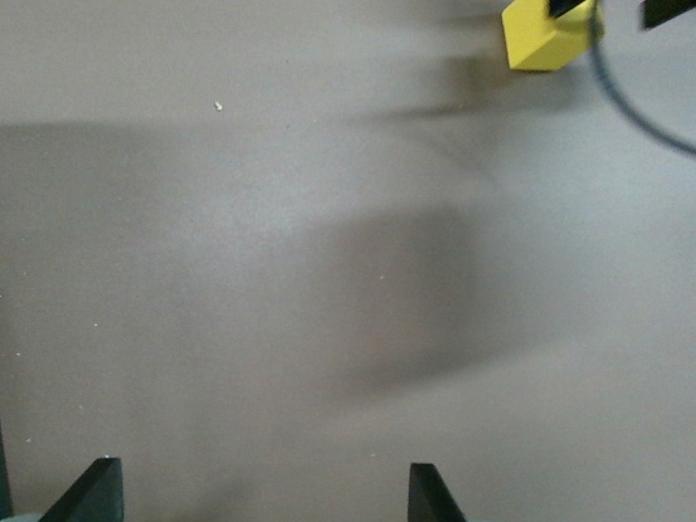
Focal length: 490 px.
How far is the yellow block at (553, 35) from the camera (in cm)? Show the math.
Actual size ≈ 6.0 cm
Edge pixels: (505, 35), (588, 35)
Apparent size = 588 - 505 = 83 px
Distance = focal length * actual size / apparent size = 490 * 6.0 / 83 = 35.4 cm
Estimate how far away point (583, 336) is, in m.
0.394
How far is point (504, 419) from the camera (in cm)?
36.8
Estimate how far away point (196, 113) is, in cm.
32.5
